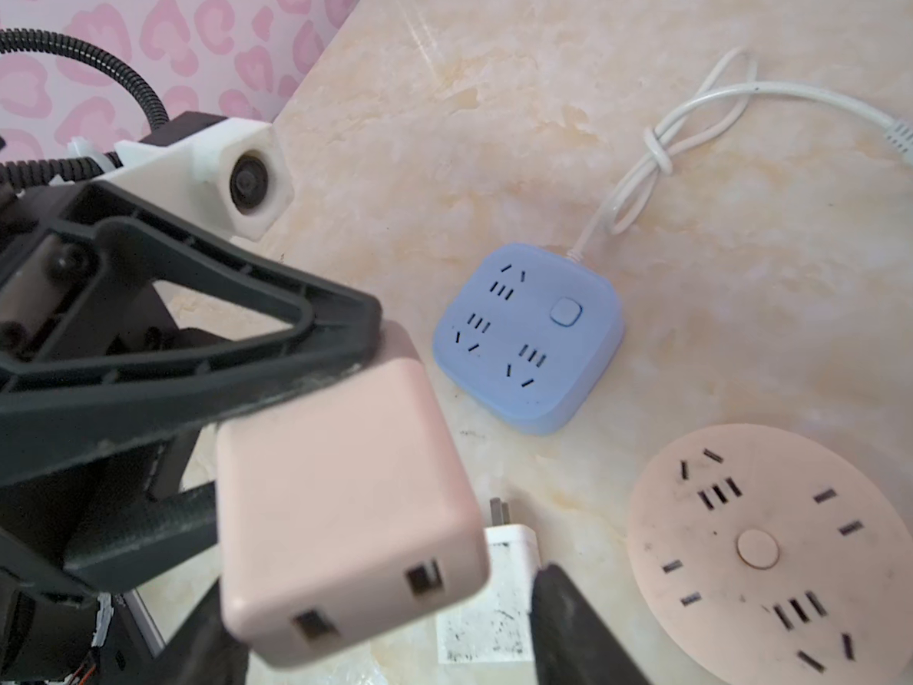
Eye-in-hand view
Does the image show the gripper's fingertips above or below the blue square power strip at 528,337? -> below
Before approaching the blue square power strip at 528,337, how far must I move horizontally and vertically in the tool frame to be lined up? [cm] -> 8.5 centimeters right, 6.7 centimeters down
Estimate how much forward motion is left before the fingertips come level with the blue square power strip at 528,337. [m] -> 0.206 meters
